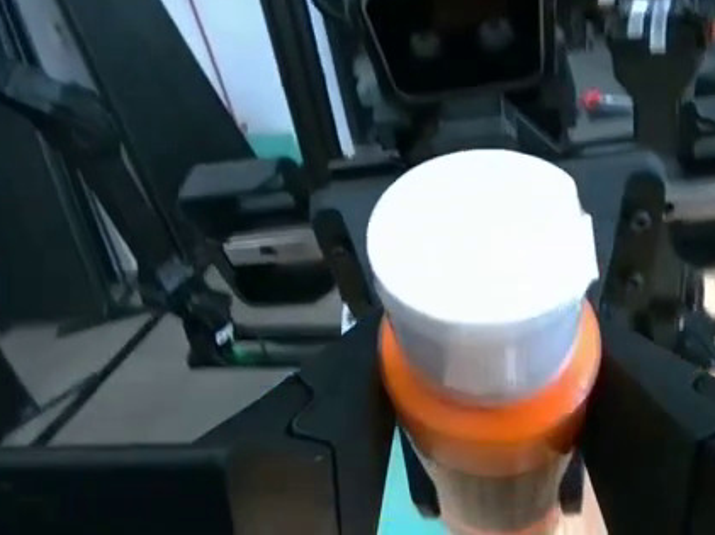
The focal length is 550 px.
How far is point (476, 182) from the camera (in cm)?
7.3
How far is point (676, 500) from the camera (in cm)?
6.4
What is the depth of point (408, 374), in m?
0.08
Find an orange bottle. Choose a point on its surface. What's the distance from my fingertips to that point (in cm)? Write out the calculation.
Where the fingertips would meet: pixel (489, 324), depth ≈ 10.9 cm
Orange bottle: pixel (481, 253), depth ≈ 6.5 cm
Ahead = object depth − fingertip depth = 6.5 − 10.9 = -4.4 cm
Right of the fingertips ≈ -0.5 cm
Down from the fingertips ≈ -1.6 cm
Distance = √(ahead² + right² + down²) = √((-4.4)² + (-0.5)² + (-1.6)²) = 4.7 cm
